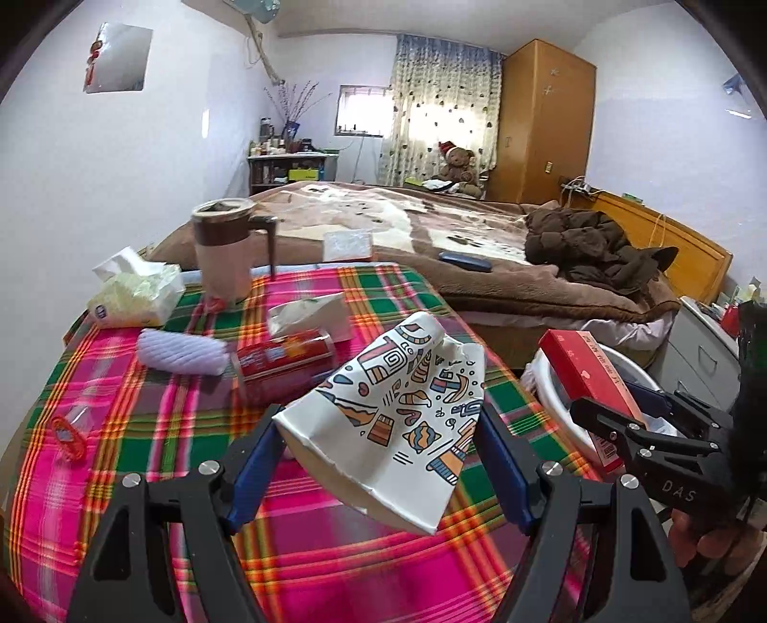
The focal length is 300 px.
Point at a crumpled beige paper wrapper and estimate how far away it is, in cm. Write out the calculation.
Pixel: (311, 311)
Edge pixels: (268, 330), (350, 316)
Apparent size = sqrt((350 - 268)**2 + (330 - 316)**2) = 83 px
True size ~ 8.5 cm
Distance = focal length * true size / apparent size = 300 * 8.5 / 83 = 30.7 cm
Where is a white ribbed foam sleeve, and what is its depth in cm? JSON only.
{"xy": [182, 352], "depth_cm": 24.3}
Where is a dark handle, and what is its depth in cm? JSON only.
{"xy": [273, 239], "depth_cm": 35.6}
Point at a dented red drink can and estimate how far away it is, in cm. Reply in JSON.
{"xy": [287, 357], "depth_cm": 23.2}
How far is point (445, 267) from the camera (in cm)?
68.1
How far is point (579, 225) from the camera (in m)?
0.86
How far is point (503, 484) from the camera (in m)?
0.08
